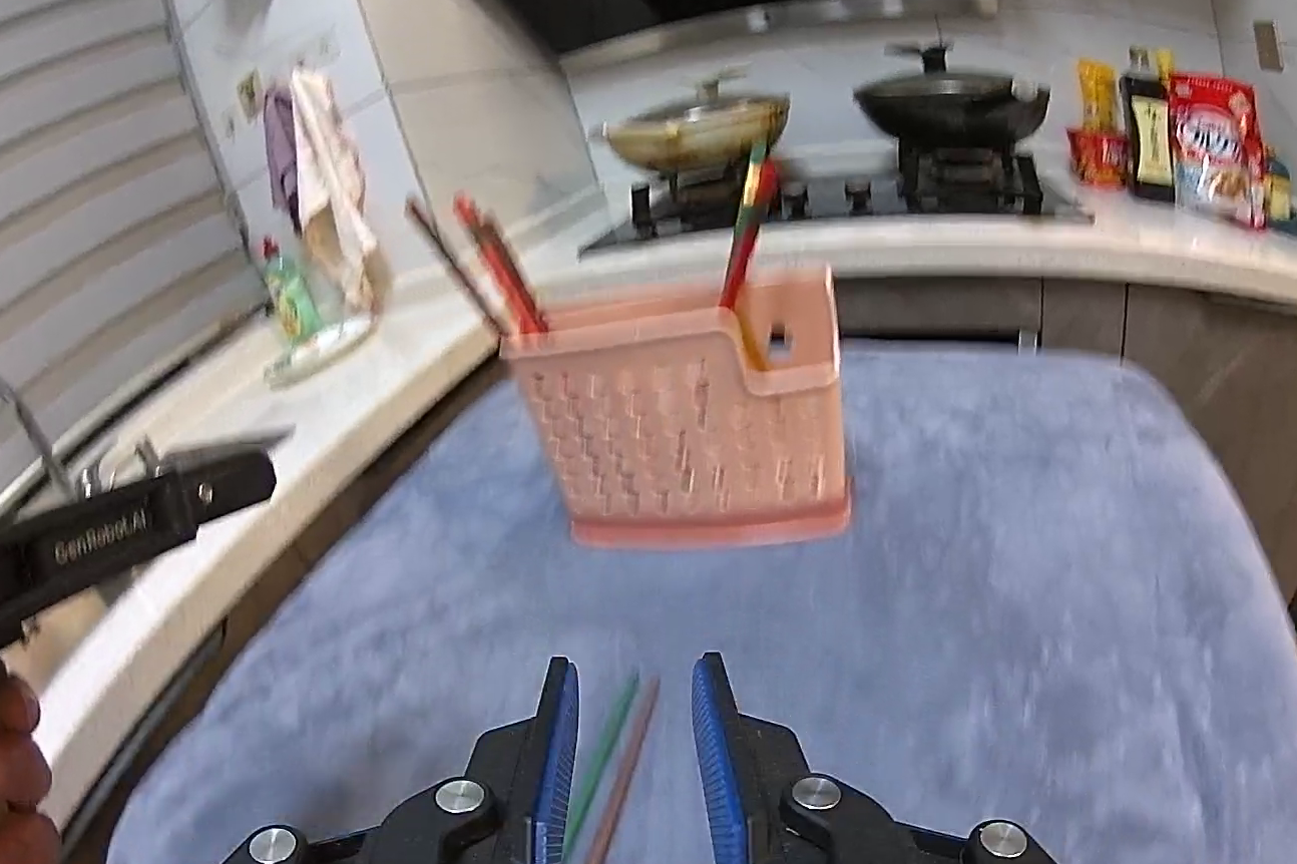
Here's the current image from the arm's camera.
If this photo were rotated 90 degrees counterclockwise, would the blue-grey cloth near (x=1043, y=626) end up nearer the bottom or top? Answer: top
If one sentence says the blue-grey cloth near (x=1043, y=626) is not left of centre and another says the blue-grey cloth near (x=1043, y=626) is not right of centre, which sentence is wrong, the first or the second? Answer: the second
